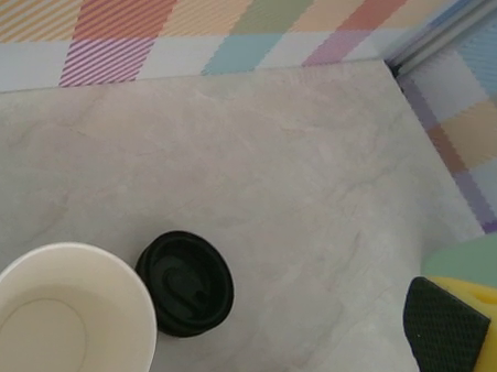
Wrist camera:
A crop window starts centred on the image; to move it farther from the paper cup, should it slide right or left?
A) right B) left
A
Would it be false to say the paper cup is to the right of the black lid from the camera's view?
A) yes B) no
A
